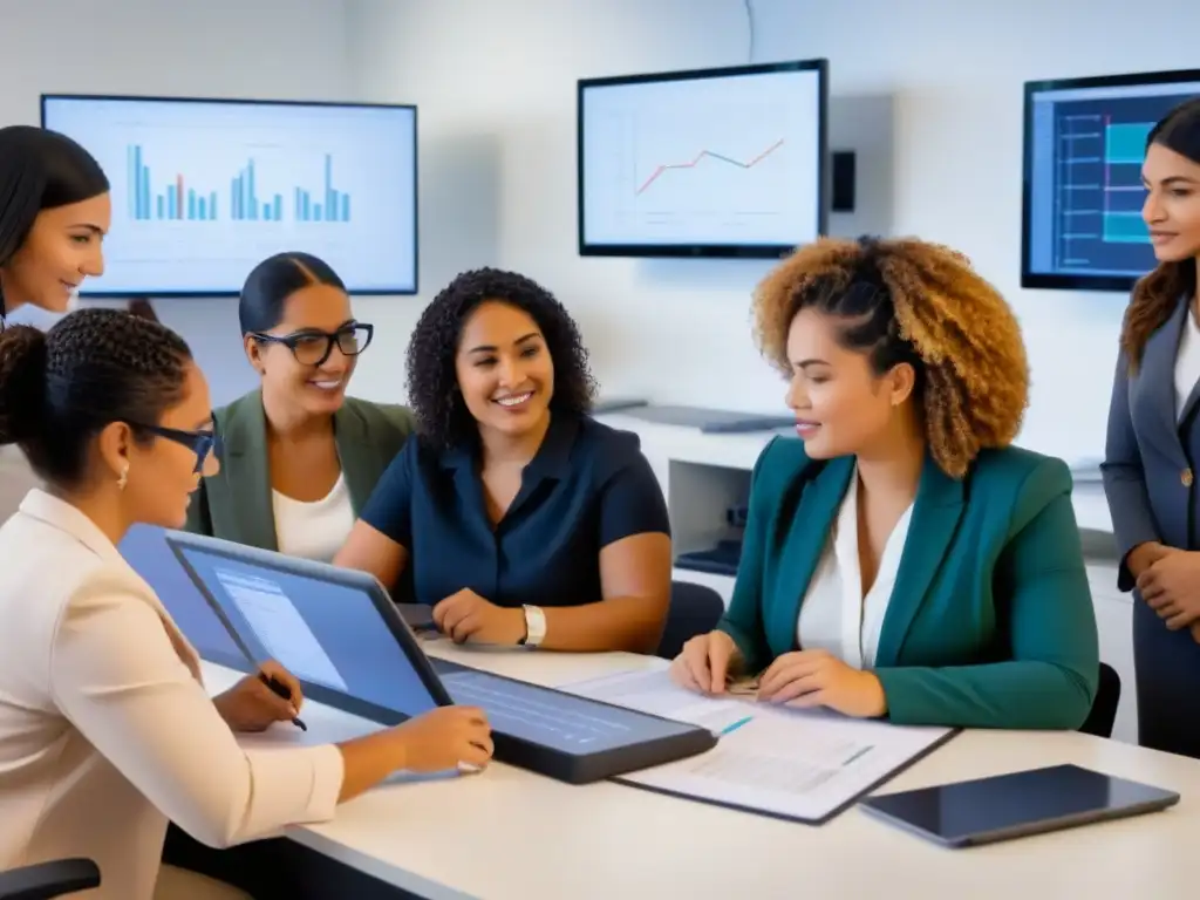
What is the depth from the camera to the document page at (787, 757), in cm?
173.0
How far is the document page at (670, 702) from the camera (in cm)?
198.7
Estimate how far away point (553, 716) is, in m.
1.785
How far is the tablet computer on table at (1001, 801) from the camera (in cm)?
158.4
